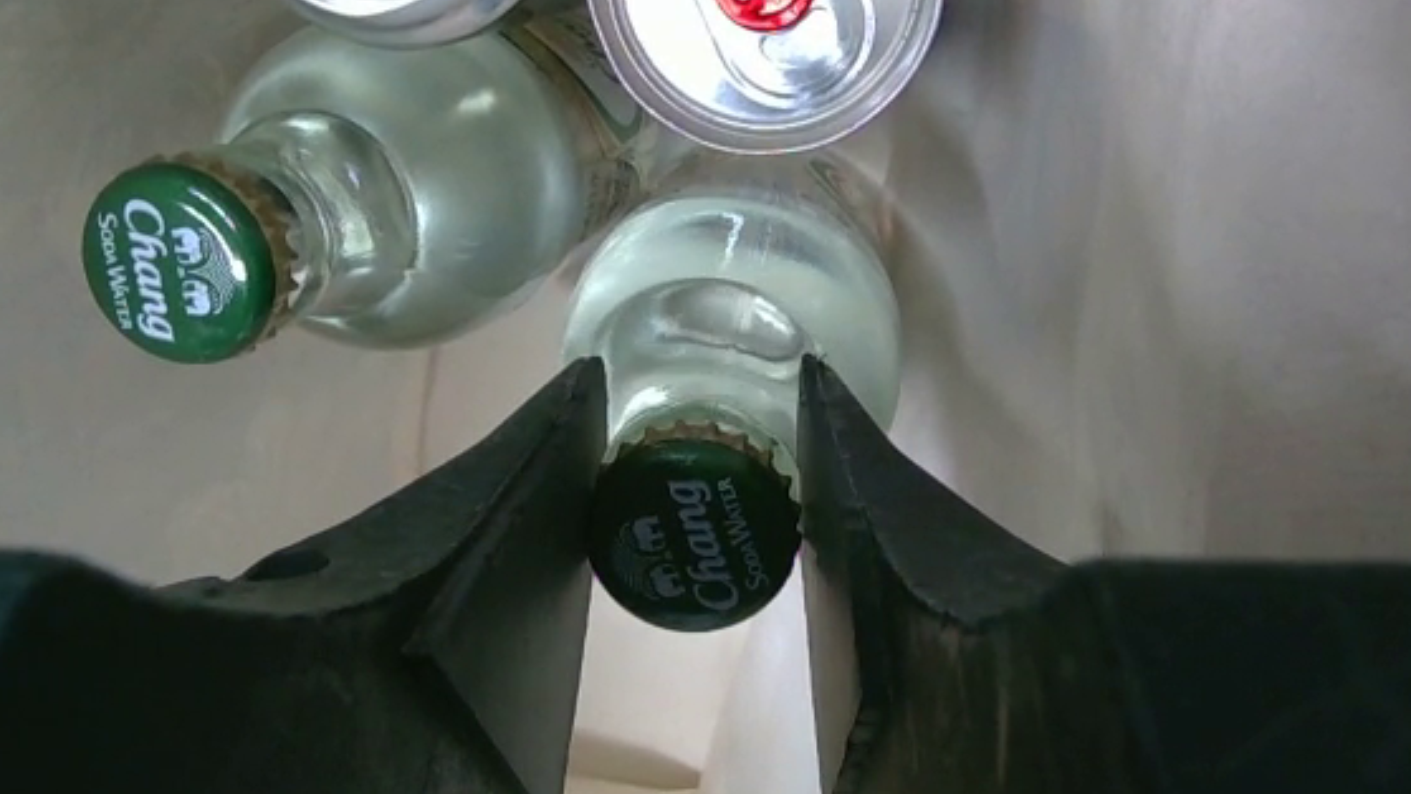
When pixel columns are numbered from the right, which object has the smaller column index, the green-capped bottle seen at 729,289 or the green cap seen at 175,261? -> the green-capped bottle
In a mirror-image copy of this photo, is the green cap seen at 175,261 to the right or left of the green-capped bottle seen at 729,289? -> right
